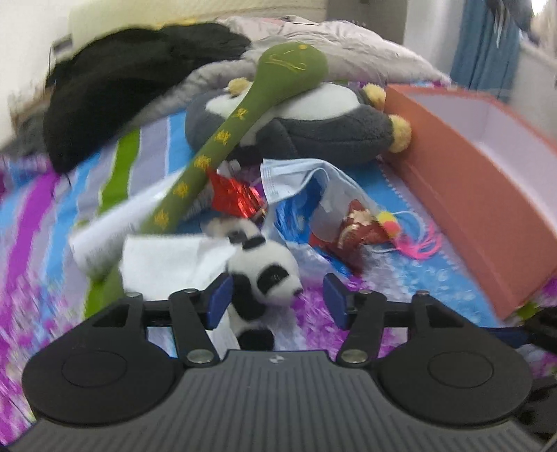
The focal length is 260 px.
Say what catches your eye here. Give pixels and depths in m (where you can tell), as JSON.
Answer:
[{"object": "white tissue", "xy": [167, 264], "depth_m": 0.206}, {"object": "grey quilt", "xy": [348, 45]}, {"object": "long green plush", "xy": [244, 122], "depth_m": 0.289}, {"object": "big grey penguin plush", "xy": [313, 129], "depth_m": 0.312}, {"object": "small panda plush", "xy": [265, 278], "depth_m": 0.187}]

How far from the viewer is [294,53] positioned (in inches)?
12.48

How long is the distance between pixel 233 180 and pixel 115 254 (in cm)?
15.9

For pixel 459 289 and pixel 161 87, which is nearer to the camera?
pixel 459 289

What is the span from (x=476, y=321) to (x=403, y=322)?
19.7 centimetres

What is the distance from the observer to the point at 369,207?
0.287 metres

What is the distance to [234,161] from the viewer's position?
0.333m

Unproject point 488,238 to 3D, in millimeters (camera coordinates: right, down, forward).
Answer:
(230, 22, 216)

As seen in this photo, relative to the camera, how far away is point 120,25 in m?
1.098

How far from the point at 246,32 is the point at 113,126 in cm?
65.9

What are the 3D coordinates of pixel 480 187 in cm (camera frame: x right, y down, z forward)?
(22.0, -3.3, 21.9)

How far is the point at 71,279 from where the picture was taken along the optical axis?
0.244 metres

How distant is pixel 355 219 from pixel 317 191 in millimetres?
53

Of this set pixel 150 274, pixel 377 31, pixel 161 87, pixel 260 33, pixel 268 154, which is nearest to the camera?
pixel 150 274

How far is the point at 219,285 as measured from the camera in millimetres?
118

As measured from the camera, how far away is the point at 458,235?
0.864 ft

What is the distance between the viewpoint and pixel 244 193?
11.54 inches

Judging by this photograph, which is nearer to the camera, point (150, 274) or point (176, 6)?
point (150, 274)
